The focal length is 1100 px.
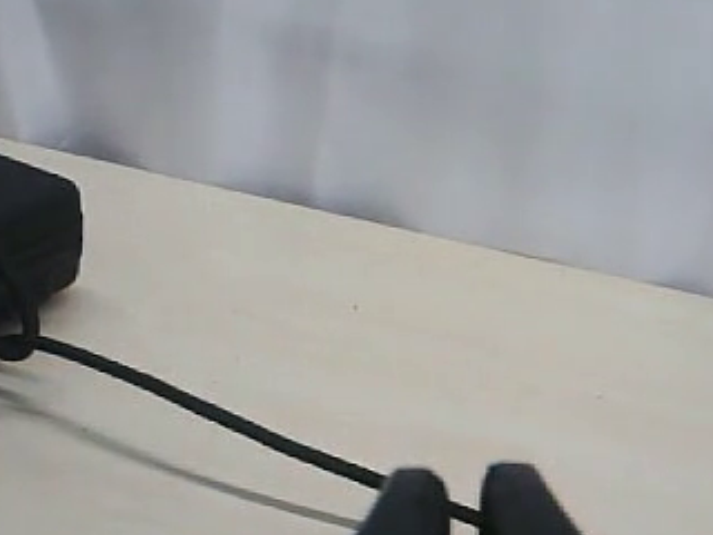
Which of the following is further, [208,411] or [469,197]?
[469,197]

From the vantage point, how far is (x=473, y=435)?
0.532 m

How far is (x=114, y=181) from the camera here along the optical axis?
746mm

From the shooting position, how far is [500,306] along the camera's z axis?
666 millimetres

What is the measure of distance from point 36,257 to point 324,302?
0.166 meters

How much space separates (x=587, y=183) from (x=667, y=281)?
8.9cm

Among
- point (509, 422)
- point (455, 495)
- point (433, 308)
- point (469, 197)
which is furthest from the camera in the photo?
point (469, 197)

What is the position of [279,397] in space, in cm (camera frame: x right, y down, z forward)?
(-3.7, 6.4, 53.6)

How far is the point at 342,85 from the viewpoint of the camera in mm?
723

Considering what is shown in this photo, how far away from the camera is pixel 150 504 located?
0.452 meters

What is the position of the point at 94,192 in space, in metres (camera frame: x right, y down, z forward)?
(-0.168, -0.048, 0.722)

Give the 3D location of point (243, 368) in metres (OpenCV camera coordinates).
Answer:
(-0.056, 0.051, 0.557)

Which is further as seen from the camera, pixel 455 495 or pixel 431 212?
pixel 431 212

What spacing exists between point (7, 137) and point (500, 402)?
0.420m

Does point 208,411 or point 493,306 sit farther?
point 493,306

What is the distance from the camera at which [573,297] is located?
0.692 m

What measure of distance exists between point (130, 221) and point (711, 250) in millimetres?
374

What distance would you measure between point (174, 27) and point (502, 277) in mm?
268

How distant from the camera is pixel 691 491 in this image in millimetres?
517

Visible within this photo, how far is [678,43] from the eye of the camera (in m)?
0.661

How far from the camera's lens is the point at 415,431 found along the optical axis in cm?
52.8

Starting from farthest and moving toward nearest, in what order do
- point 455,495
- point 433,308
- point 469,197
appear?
point 469,197, point 433,308, point 455,495

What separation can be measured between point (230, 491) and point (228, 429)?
3.8 cm
